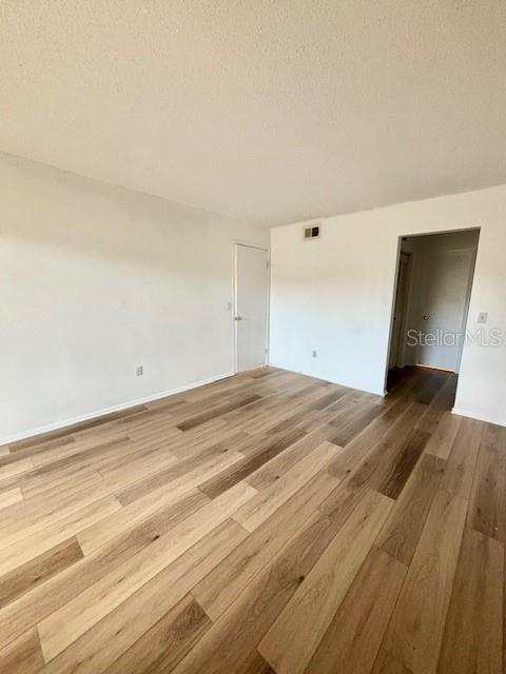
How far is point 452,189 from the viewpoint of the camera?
2.80 m

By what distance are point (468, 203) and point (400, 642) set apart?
140 inches

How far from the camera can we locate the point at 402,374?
463cm

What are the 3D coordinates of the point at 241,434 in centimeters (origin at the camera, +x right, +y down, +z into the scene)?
(-11, 94, 264)

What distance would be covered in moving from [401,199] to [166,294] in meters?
2.98

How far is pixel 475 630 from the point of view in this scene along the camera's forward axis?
1129 mm

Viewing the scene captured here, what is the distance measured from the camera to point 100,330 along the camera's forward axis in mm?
2893

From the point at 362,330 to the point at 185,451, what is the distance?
9.04 feet

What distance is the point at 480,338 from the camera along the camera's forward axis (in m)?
2.94

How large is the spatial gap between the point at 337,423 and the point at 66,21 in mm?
3261

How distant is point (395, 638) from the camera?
1096 millimetres

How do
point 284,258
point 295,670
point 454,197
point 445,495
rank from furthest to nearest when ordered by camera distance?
point 284,258, point 454,197, point 445,495, point 295,670

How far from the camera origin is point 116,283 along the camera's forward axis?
9.68 ft

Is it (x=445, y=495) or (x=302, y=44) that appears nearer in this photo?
(x=302, y=44)

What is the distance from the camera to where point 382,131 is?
5.99 ft

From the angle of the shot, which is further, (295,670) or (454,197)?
(454,197)

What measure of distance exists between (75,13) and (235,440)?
2.72 meters

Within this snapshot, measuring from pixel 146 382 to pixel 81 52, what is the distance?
286cm

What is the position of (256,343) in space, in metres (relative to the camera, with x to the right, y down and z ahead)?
(0.06, 0.12, 4.78)

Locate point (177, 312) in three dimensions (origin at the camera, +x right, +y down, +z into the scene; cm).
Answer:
(-98, -32, 355)

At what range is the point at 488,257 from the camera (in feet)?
9.18

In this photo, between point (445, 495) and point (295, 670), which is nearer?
point (295, 670)

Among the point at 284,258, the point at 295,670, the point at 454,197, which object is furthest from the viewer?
the point at 284,258
